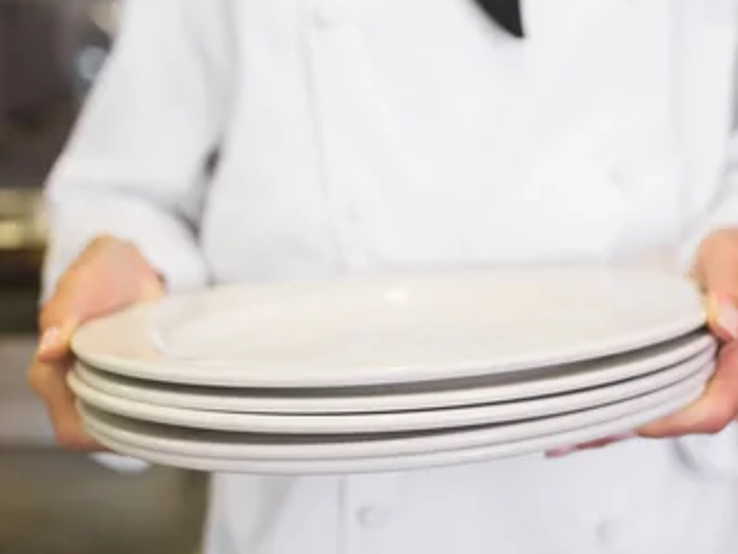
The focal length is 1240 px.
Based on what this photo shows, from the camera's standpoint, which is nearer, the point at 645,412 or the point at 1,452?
the point at 645,412

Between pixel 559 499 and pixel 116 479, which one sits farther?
pixel 116 479

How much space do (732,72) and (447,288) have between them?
23cm

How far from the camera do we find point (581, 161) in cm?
71

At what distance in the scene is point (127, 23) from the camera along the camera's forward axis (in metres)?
0.77

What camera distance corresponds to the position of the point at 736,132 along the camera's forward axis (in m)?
0.73

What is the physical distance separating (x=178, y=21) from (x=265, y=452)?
0.35 metres

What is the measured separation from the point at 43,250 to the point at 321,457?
1082 mm

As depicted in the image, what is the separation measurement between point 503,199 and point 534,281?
0.08 metres

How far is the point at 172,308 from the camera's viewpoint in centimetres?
66

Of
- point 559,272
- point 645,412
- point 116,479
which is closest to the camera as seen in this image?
point 645,412

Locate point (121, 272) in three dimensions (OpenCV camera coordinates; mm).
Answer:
(-138, -3, 711)

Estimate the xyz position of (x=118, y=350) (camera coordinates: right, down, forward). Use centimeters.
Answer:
(-11, 3, 57)

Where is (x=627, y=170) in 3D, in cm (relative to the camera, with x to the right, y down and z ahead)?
(15, -6, 71)

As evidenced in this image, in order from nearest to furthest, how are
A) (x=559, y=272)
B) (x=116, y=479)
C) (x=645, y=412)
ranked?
1. (x=645, y=412)
2. (x=559, y=272)
3. (x=116, y=479)

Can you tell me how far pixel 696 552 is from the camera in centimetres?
73

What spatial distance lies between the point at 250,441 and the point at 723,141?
0.37 meters

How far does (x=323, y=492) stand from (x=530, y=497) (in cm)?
12

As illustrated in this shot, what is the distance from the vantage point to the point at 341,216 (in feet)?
2.39

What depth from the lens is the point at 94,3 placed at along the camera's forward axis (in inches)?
108

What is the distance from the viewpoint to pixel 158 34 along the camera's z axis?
2.52ft

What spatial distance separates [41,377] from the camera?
2.17ft

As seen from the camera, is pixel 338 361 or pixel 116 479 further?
pixel 116 479
